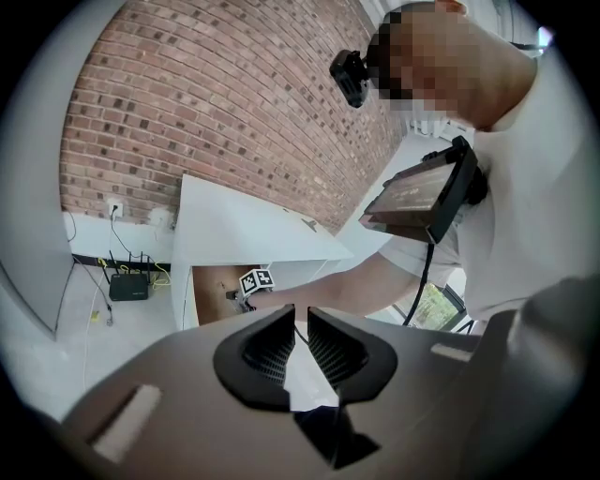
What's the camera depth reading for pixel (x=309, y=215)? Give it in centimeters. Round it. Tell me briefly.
149 centimetres.
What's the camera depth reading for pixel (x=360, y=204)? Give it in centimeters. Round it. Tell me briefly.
198 centimetres.
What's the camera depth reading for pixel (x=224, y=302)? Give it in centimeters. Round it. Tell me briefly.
49 centimetres.
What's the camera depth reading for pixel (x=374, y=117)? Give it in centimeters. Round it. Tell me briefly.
107 centimetres.
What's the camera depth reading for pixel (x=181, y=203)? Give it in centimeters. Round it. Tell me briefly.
40 centimetres.
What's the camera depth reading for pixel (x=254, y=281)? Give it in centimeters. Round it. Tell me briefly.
40 centimetres.
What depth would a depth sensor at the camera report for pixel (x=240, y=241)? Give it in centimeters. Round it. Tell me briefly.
46 centimetres or so.
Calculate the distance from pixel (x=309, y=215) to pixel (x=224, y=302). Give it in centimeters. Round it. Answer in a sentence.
It comes to 118 centimetres.
